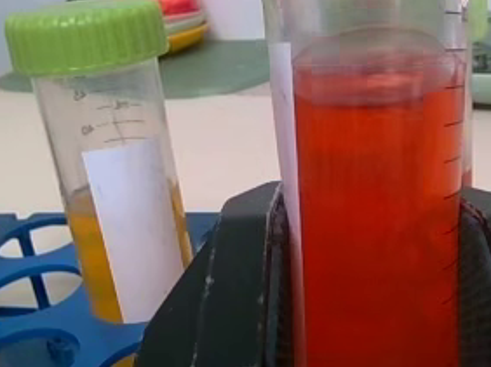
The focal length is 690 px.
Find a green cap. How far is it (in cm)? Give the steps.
Location: (100, 33)
Endpoints: (9, 52), (162, 21)
Apparent size = √((162 - 9)² + (52 - 21)²) = 156 px
Physical size ≈ 3.5 cm
Distance from the camera = focal length × physical size / apparent size = 690 × 3.5 / 156 = 15.5 cm
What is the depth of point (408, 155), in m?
0.09
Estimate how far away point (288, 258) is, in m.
0.09
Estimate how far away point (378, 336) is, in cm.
9.3
